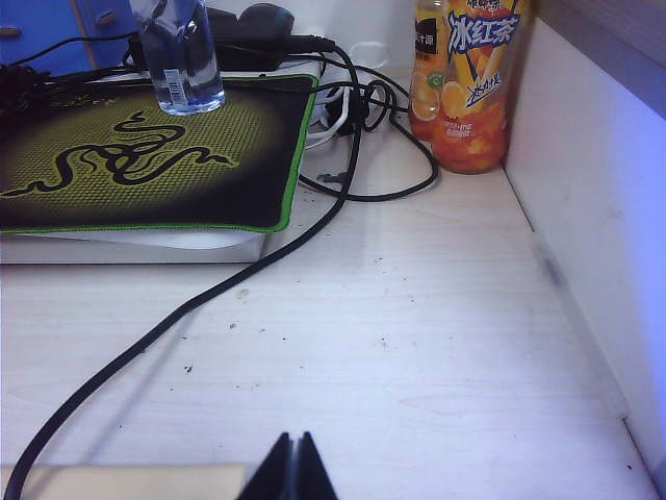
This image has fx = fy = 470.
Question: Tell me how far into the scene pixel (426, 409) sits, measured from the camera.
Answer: Around 24.3 centimetres.

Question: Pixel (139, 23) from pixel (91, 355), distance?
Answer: Close to 24.5 centimetres.

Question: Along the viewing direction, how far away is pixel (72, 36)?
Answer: It's roughly 47.3 centimetres from the lens.

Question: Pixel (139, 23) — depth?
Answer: Approximately 35.6 centimetres.

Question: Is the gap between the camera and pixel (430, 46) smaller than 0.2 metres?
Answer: no

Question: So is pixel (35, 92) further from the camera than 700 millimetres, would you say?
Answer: no

